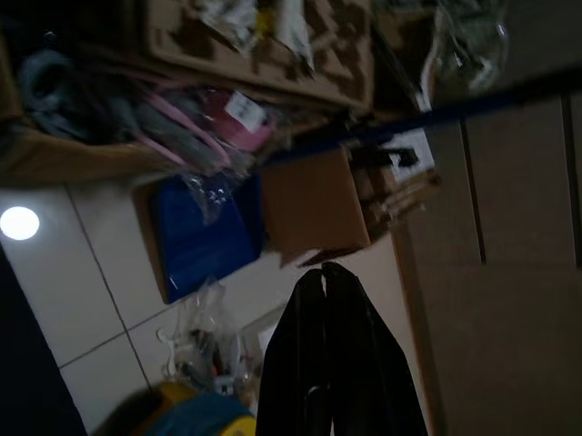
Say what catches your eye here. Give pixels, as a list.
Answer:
- blue bag (199, 227)

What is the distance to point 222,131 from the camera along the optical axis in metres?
0.498

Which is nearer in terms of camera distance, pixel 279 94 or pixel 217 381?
pixel 279 94

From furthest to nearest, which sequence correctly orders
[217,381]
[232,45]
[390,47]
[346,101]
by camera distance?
[217,381] > [390,47] > [346,101] > [232,45]

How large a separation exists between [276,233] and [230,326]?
0.970 ft

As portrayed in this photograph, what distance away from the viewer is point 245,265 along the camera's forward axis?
1046 mm

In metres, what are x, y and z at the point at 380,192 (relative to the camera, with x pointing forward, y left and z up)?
(1.001, -0.242, 0.059)

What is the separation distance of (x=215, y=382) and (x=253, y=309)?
21.6 centimetres

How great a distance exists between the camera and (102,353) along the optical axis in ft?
2.505

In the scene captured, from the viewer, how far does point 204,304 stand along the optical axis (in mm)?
942

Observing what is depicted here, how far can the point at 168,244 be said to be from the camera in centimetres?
88.3

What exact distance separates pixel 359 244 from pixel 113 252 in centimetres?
57.4

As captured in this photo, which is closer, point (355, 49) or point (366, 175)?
point (355, 49)

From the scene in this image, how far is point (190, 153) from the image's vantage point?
50.5 centimetres

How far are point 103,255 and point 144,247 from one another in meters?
0.090

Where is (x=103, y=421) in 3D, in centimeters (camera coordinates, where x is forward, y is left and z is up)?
(75.5, 38.7, -42.9)

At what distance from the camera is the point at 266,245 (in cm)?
113.2

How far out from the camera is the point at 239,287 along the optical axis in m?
1.032
